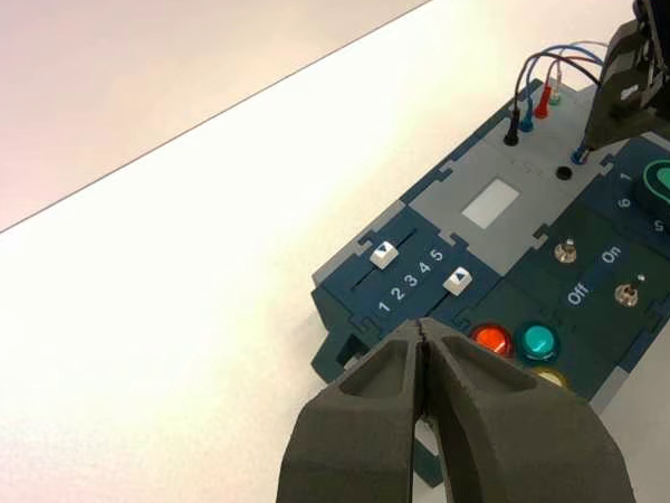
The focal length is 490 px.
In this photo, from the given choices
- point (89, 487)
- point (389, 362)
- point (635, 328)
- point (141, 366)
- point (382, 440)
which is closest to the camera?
point (382, 440)

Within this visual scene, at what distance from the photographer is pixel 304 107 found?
0.574m

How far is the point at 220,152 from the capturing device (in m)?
0.550

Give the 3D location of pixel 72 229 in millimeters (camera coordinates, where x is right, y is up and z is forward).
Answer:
(-261, 22, 514)

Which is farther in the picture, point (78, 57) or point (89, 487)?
point (78, 57)

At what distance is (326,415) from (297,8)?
22.86 inches

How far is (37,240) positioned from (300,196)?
0.865ft

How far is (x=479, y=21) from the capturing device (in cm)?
62.9

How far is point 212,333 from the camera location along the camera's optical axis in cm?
44.3

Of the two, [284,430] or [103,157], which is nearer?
[284,430]

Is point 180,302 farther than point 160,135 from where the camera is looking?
No

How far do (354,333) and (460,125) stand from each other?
306 mm

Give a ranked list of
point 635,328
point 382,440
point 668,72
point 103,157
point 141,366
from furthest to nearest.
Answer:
1. point 103,157
2. point 141,366
3. point 635,328
4. point 668,72
5. point 382,440

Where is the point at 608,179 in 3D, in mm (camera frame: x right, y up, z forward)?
(236, 63, 395)

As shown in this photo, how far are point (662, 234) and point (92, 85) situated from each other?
542mm

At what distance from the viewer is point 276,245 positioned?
482mm

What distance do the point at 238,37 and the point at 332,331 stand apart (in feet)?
1.214

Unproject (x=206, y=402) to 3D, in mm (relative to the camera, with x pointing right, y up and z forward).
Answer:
(-106, -127, 415)

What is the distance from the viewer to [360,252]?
0.390m

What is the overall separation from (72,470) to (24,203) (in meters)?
0.285

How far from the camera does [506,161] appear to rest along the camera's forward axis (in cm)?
41.7

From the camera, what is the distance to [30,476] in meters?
0.399

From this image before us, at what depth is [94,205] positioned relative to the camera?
52.9 cm
